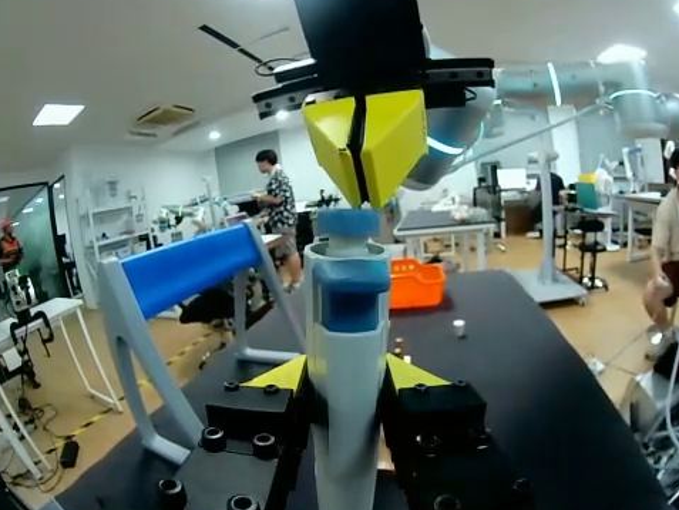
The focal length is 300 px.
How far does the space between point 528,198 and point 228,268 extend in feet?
18.038

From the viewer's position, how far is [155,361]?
244mm

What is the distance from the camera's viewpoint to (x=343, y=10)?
0.389 feet

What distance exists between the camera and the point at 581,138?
4.158m

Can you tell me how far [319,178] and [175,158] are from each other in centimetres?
294.9

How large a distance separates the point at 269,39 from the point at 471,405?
10.076ft

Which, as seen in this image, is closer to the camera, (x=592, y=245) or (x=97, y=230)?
(x=592, y=245)

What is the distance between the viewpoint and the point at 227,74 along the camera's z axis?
2803 mm

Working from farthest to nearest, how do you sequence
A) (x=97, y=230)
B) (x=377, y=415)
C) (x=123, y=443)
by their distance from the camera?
(x=97, y=230), (x=123, y=443), (x=377, y=415)

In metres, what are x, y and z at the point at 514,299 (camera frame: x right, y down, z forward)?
(0.423, 0.112, 0.641)

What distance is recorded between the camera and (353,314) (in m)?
0.081

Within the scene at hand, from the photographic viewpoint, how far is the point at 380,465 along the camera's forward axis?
268mm

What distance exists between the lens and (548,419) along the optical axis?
0.273m

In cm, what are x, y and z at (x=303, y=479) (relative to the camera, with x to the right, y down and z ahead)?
(-4.1, 25.6, 27.3)

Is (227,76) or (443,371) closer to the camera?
(443,371)

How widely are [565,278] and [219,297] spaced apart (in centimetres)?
280.9

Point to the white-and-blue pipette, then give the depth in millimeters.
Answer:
(346,373), 85 millimeters

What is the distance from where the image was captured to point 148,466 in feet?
0.880
